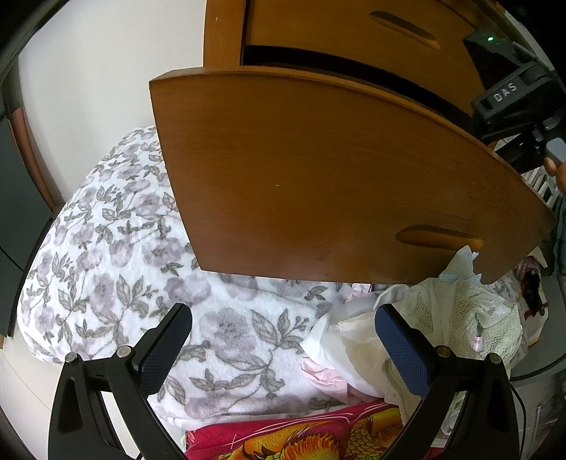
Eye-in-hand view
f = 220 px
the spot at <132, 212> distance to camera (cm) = 35.6
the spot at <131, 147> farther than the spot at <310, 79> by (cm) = 43.8
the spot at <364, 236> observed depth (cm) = 13.5
